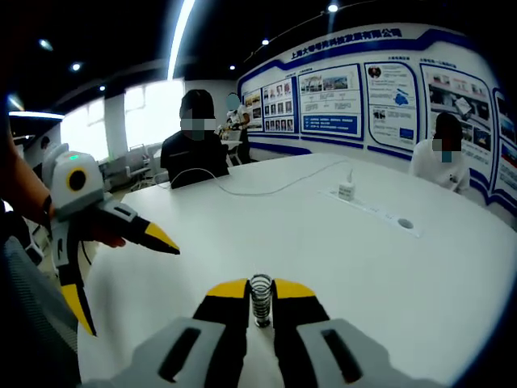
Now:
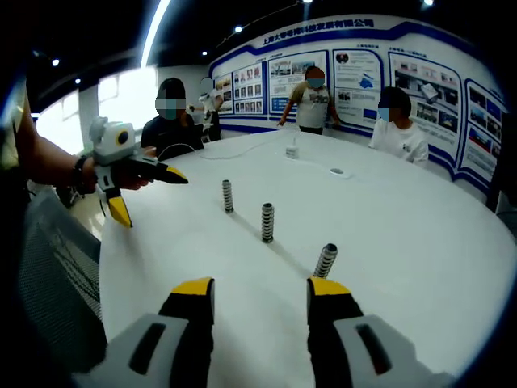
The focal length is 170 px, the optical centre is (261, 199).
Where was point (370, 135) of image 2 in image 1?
[408, 158]
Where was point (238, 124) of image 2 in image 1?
[269, 142]
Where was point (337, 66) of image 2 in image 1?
[370, 81]
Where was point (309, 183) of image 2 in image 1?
[381, 252]
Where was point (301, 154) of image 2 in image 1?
[356, 195]
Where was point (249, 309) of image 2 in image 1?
out of view
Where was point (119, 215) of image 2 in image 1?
moved
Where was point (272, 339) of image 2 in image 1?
out of view
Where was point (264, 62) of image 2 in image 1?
[294, 77]
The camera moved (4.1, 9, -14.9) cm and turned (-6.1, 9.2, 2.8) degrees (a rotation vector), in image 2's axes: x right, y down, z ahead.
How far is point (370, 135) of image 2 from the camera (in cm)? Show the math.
Match in image 1: (408, 158)
Lens distortion: too large to triangulate
Depth by eye ≈ 169.0 cm
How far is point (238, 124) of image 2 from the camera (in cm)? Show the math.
Match in image 1: (269, 142)
Lens distortion: too large to triangulate
Depth by eye ≈ 362.9 cm
